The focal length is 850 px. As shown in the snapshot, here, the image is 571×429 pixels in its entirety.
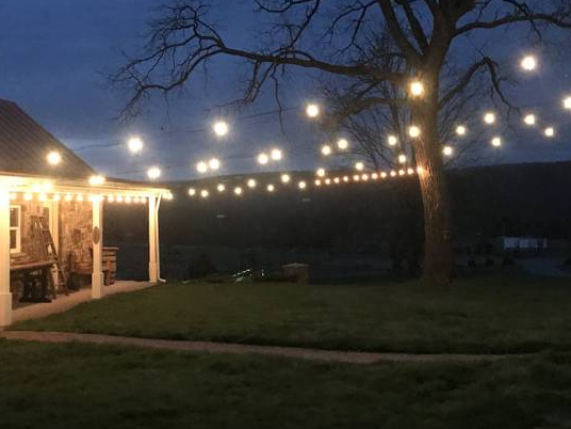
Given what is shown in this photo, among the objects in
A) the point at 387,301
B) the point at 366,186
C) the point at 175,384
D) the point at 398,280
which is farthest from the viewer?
the point at 366,186

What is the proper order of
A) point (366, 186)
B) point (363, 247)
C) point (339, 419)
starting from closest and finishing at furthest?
1. point (339, 419)
2. point (366, 186)
3. point (363, 247)

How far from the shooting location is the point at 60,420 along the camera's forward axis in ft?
21.6

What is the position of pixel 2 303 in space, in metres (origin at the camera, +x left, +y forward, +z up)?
(4.14, 12.18, -1.31)

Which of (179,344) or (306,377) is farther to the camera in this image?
(179,344)

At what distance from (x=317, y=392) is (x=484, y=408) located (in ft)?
5.04

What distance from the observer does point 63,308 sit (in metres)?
14.3

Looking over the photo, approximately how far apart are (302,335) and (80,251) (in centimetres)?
879

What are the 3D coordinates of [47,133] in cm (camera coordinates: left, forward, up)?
(529, 1845, 179)

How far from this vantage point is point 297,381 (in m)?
8.27

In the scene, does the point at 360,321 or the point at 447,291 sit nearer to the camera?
the point at 360,321

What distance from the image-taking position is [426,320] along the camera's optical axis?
42.3 ft

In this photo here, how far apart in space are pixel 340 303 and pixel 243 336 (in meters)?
4.57

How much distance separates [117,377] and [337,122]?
1293 cm

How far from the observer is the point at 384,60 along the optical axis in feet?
78.1

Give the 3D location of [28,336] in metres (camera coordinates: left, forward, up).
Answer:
(3.45, 11.16, -1.64)

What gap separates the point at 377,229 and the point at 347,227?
18.5ft

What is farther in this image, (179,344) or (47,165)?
(47,165)

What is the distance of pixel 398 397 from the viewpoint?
742 cm

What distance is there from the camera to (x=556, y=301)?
16039 mm

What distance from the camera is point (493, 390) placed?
24.5 feet

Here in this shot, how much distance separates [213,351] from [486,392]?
3649 mm

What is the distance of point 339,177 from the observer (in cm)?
1908
